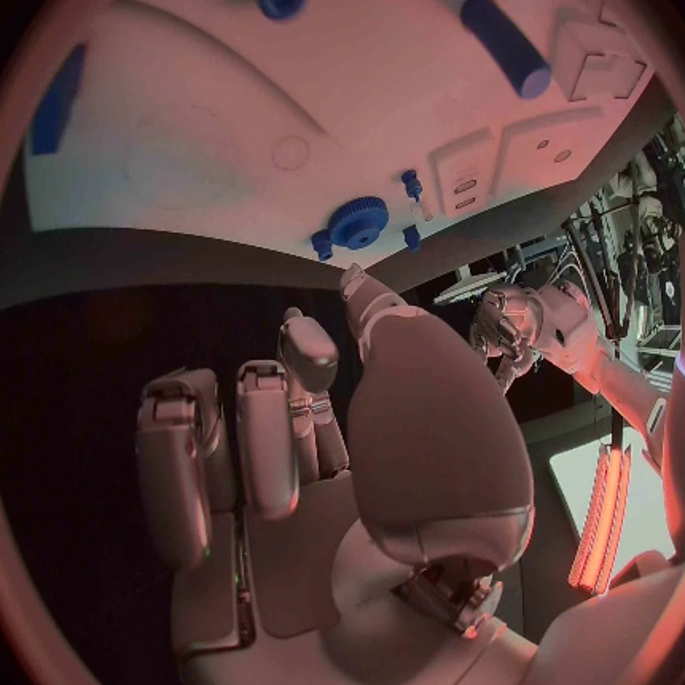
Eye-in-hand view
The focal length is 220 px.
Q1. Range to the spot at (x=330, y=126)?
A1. approximately 8.7 cm

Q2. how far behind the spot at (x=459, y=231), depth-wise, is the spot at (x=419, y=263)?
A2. approximately 13.5 cm

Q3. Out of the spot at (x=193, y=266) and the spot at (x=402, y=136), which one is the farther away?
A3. the spot at (x=193, y=266)

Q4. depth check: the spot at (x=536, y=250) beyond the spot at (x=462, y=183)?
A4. yes

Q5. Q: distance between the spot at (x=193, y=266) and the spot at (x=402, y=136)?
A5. approximately 20.3 cm

